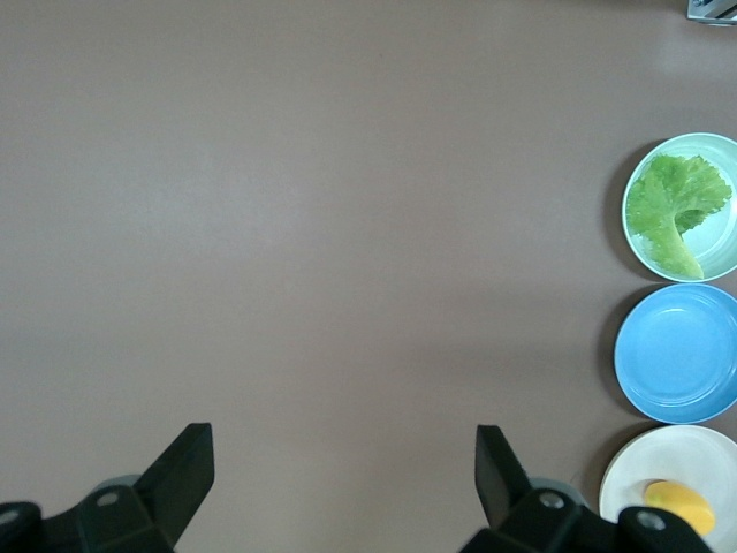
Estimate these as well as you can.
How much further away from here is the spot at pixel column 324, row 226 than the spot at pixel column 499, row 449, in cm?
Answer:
48.4 centimetres.
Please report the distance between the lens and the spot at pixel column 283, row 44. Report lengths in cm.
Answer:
59.1 centimetres.
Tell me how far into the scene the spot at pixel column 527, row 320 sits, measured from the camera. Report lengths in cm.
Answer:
62.9 centimetres.
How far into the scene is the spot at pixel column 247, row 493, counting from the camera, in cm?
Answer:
64.7 centimetres.
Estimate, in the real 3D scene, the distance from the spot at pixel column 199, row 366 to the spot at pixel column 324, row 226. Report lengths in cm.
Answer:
26.6 centimetres.
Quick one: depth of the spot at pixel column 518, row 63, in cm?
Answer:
59.8 centimetres.
